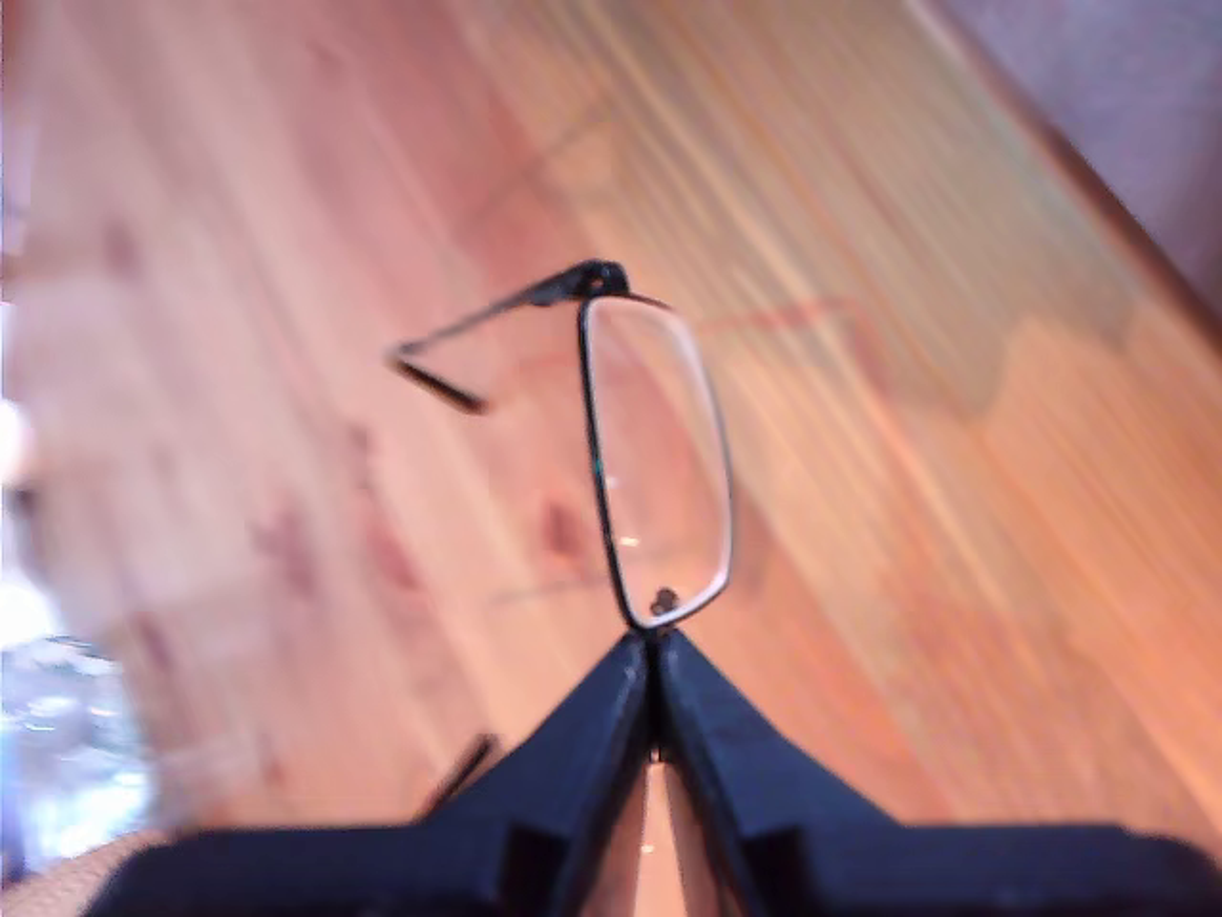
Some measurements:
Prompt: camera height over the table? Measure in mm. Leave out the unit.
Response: 155

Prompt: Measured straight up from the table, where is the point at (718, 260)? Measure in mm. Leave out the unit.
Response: 0

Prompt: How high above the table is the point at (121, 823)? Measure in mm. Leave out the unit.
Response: 26

